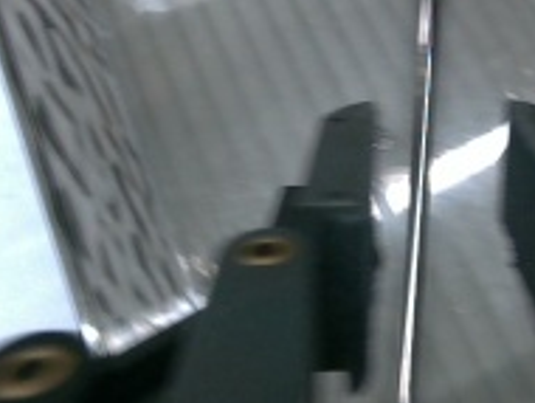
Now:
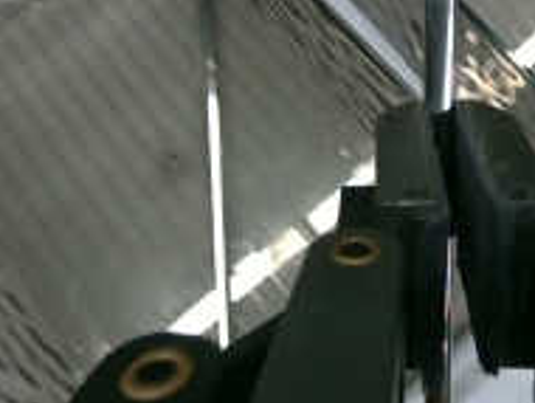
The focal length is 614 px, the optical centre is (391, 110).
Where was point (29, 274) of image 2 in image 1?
[184, 235]
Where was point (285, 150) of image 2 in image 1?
hidden
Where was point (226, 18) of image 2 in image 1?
out of view
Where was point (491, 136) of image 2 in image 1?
on the gripper
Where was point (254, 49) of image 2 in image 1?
[498, 12]
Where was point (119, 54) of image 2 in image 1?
out of view
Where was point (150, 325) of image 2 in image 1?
hidden
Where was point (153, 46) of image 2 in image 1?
out of view
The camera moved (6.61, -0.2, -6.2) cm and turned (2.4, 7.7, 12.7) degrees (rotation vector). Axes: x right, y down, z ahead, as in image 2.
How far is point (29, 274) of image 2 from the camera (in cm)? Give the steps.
In image 1: (184, 235)
Lens distortion: small
Corrected for the turn = (184, 235) rotated by (-2.4, -7.7, -12.7) degrees = (123, 324)
Parallax in x = 123 - 29 = 94 px
Pixels from centre = 123 - 391 = -268 px
Depth = (focal length * move right - pixels from centre * move ahead) / parallax = (614 * 6.61 - (-268) * (-6.2)) / 94 = (4058.54 - 1661.6) / 94 = 2396.94 / 94 = 25.5 cm
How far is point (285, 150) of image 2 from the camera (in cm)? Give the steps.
In image 1: hidden, so can't triangulate
Depth ≈ 27.1 cm
